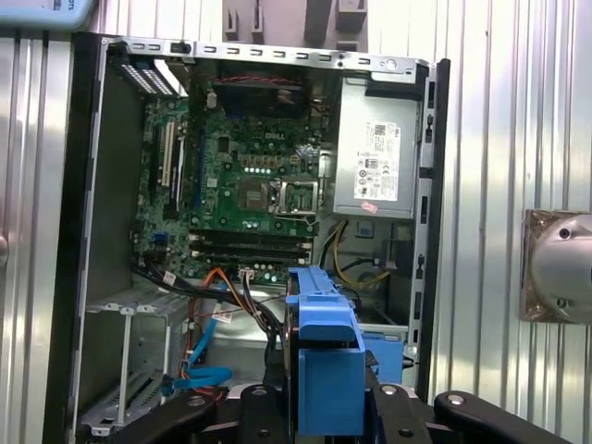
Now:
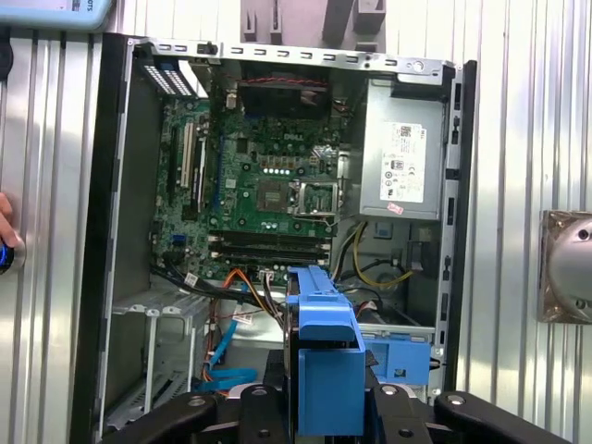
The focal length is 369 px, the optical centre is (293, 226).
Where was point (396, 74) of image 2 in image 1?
[369, 73]
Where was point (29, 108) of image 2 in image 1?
[11, 106]
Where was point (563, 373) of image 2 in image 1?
[546, 371]
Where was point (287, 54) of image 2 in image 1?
[260, 52]
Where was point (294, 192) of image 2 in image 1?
[275, 191]
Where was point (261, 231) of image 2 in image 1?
[242, 230]
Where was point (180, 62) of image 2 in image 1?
[156, 61]
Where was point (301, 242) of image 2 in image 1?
[282, 241]
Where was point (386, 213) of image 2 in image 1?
[360, 211]
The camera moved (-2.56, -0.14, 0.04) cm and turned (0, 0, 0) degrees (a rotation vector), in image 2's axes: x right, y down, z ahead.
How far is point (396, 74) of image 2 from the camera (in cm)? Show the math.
Match in image 1: (369, 73)
Lens distortion: small
Corrected for the turn = (369, 73) rotated by (0, 0, 0) degrees = (369, 73)
Disparity in x = 369 - 396 = -27 px
Pixels from centre = 369 - 293 = 76 px
Depth = (focal length · move right - pixels from centre · move ahead) / disparity = (369 · (-2.56) - 76 · 0.04) / (-27) = (-944.64 - 3.04) / (-27) = -947.68 / (-27) = 35.1 cm
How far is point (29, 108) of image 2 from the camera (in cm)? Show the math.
Match in image 1: (11, 106)
Lens distortion: small
Corrected for the turn = (11, 106) rotated by (0, 0, 0) degrees = (11, 106)
Disparity in x = 11 - 29 = -18 px
Pixels from centre = 11 - 293 = -282 px
Depth = (focal length · move right - pixels from centre · move ahead) / disparity = (369 · (-2.56) - (-282) · 0.04) / (-18) = (-944.64 - (-11.28)) / (-18) = -933.36 / (-18) = 51.9 cm
